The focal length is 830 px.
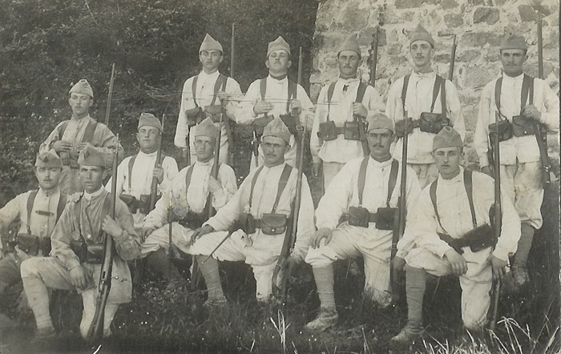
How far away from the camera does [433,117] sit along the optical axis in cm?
720

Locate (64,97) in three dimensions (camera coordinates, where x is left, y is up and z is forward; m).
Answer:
(1.95, 0.72, 7.48)

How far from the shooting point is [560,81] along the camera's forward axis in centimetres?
707

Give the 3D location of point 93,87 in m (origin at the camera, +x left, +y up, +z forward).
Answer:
(1.67, 0.80, 7.43)

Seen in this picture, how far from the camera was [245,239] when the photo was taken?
7195 millimetres

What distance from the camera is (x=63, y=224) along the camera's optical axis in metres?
7.23

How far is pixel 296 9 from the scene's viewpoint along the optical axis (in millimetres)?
7594

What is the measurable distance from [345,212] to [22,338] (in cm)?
302

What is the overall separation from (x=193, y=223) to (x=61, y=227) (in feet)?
3.76

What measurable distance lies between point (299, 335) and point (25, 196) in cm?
269

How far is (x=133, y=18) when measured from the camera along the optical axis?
24.6ft

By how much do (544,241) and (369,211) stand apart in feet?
4.89

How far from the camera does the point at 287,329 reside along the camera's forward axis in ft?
23.4

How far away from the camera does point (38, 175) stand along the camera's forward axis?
7340 mm

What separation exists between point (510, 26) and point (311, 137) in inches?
77.9

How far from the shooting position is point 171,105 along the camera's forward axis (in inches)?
293

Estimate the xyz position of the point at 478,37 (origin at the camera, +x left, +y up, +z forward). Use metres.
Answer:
(-1.74, 1.23, 7.32)

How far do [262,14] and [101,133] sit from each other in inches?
70.3
